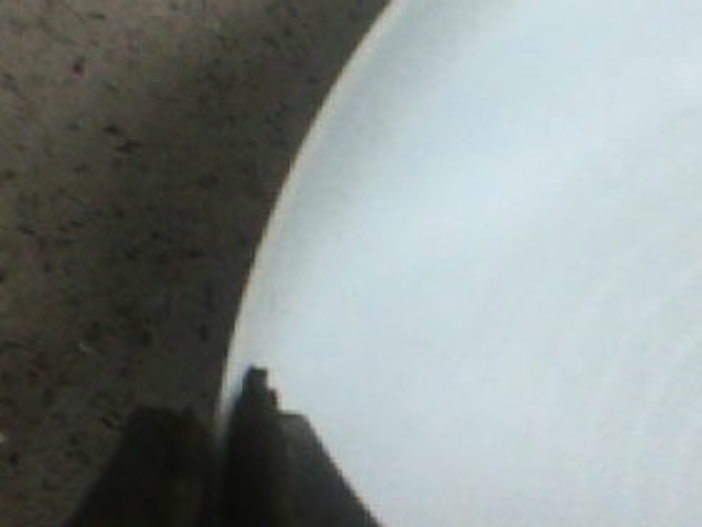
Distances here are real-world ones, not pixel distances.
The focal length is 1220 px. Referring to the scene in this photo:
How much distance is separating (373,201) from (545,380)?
34mm

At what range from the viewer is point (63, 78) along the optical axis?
0.717 feet

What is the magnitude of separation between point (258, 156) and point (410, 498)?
0.286ft

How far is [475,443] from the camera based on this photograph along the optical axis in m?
0.165

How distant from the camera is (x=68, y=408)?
20.3 centimetres

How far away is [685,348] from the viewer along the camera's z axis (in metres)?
0.175

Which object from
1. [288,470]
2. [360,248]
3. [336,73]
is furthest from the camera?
[336,73]

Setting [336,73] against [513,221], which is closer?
[513,221]

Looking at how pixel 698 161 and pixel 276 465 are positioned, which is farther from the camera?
pixel 698 161

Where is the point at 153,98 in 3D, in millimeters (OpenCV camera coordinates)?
(-36, -31, 224)

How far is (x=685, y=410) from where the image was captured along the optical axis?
0.173m

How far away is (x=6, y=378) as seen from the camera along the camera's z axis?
20.0cm

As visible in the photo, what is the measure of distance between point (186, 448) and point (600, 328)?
0.258ft

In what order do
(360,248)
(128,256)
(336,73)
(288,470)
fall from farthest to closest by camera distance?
(336,73) → (128,256) → (360,248) → (288,470)

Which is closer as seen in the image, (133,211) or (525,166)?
(525,166)

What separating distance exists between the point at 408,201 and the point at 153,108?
2.93 inches

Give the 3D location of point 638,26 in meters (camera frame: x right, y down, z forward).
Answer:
(0.041, -0.034, 0.180)

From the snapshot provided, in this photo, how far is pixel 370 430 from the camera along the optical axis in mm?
161

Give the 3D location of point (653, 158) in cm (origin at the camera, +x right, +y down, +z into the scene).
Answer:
(4.3, -1.5, 18.1)

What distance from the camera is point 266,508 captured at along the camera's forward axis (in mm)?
105

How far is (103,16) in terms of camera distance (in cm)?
22.5

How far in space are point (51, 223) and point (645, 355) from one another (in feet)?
0.332
